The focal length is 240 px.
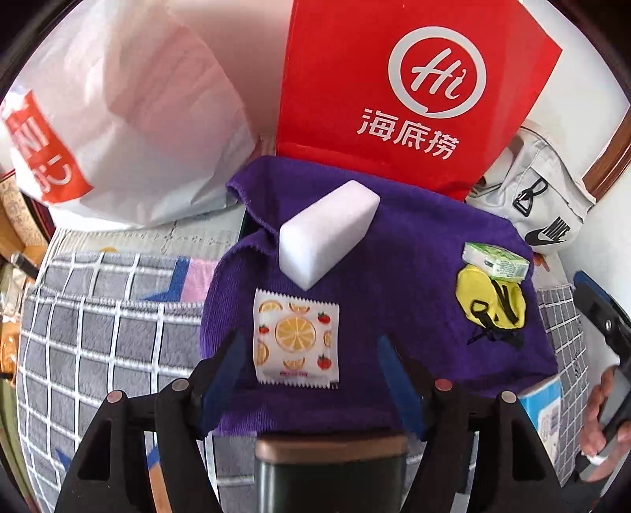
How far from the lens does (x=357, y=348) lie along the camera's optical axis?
17.0 centimetres

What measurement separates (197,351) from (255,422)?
0.237 ft

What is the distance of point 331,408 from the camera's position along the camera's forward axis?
0.425ft

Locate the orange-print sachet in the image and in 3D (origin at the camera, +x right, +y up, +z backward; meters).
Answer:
(297,341), at (-0.010, -0.046, -0.160)

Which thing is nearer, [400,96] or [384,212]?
[400,96]

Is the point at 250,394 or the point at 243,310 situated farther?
the point at 243,310

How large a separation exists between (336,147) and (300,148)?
3.2 cm

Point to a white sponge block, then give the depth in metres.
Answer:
(327, 233), 0.150 metres

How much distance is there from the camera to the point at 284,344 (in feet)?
0.513

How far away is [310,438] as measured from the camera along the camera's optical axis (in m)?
0.095

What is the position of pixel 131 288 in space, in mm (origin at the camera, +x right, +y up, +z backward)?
(-147, -11, -158)

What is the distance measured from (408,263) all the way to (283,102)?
0.586 ft

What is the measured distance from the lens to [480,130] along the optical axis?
0.152 m

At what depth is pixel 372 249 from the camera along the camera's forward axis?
0.697 feet

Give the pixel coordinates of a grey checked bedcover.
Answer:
(99,334)

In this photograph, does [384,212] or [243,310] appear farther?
[384,212]

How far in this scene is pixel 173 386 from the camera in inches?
2.72

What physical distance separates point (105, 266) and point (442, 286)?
0.315 meters

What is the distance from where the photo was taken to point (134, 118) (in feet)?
0.260

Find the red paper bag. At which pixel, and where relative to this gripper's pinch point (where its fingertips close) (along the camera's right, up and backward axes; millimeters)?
[409, 90], offset (74, 174, -3)

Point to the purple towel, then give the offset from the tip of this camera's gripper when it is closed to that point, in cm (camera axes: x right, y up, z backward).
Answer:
(414, 285), offset (9.3, 2.5, -7.5)

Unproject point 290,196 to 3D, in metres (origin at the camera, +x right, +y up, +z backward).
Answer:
(-0.020, 0.070, -0.210)

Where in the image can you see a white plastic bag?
(118, 119)
